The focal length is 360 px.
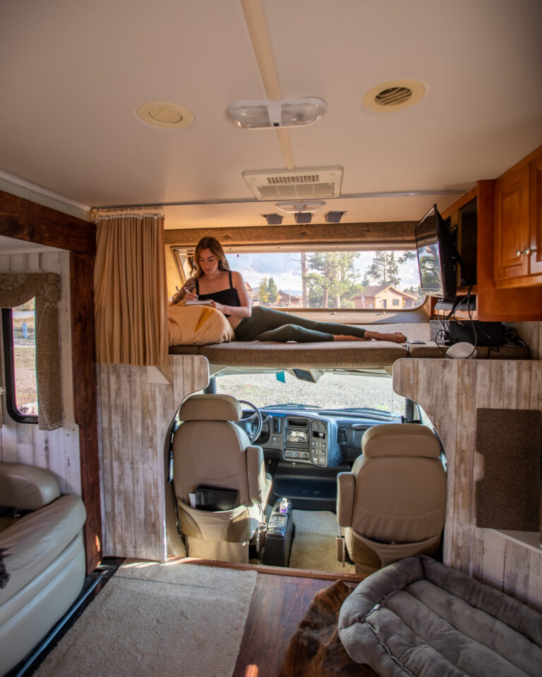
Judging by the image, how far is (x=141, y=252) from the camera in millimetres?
2373

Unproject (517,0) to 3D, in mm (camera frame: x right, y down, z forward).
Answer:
(571, -784, 831)

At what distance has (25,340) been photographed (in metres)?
2.82

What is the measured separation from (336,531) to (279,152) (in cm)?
332

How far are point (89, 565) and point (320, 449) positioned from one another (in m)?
2.11

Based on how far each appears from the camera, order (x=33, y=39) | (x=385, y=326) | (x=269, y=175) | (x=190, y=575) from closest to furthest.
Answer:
(x=33, y=39), (x=269, y=175), (x=190, y=575), (x=385, y=326)

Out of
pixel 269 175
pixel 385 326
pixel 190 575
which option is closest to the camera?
pixel 269 175

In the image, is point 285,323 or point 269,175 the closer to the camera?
point 269,175

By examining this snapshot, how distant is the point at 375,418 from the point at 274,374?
3.74ft

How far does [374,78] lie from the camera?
1.15 m

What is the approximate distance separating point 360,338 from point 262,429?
1.66m

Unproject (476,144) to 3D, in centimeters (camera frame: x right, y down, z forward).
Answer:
(94, -89, 164)

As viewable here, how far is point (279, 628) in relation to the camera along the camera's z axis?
2.05m

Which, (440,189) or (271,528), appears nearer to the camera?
(440,189)

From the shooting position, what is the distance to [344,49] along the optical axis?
1017 mm

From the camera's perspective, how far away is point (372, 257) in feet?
11.7

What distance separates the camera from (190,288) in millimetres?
2920

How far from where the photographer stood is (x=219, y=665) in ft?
6.01

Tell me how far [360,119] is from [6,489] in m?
3.11

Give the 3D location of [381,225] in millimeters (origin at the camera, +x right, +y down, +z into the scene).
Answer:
(999, -1024, 3242)

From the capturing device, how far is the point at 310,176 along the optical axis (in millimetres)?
2066

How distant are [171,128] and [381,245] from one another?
8.14 ft
